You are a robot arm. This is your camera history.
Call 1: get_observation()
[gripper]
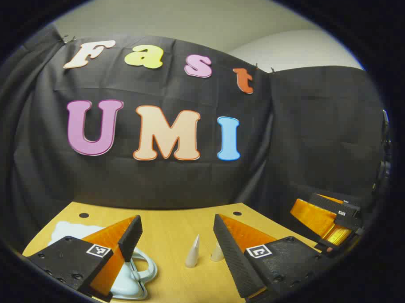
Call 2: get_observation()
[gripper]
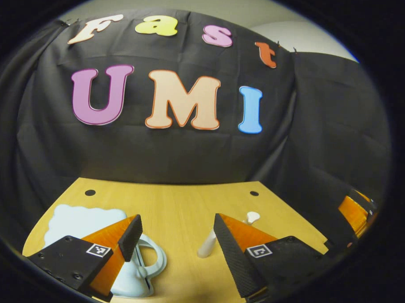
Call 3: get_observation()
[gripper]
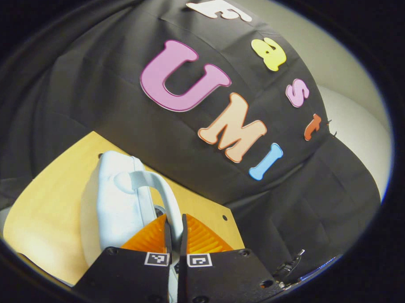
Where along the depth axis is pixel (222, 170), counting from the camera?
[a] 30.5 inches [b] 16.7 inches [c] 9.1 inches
[a]
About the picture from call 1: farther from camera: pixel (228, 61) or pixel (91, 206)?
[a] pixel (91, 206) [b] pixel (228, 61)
[b]
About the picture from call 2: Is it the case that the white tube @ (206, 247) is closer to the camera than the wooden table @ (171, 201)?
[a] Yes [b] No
[a]
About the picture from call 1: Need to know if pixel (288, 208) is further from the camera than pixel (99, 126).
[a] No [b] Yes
[b]
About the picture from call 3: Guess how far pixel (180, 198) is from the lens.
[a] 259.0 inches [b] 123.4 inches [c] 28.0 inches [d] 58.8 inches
[c]
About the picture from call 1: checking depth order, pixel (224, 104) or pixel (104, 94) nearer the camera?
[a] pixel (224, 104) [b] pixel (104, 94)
[b]
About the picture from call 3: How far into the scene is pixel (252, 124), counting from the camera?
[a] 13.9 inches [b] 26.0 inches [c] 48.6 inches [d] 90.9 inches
[b]
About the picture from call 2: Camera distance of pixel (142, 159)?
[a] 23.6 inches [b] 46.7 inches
[a]
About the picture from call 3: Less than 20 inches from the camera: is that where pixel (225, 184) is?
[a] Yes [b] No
[b]
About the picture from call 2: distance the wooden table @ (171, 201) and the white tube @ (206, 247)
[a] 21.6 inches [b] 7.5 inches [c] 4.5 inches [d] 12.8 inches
[d]
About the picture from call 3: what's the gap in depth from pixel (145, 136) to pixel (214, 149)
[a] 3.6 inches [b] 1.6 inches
[a]
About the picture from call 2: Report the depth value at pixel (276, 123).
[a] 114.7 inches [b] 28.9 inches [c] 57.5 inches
[b]
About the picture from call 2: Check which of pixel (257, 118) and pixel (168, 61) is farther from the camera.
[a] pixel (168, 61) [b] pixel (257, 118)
[b]
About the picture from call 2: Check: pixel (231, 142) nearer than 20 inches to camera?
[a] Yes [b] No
[b]
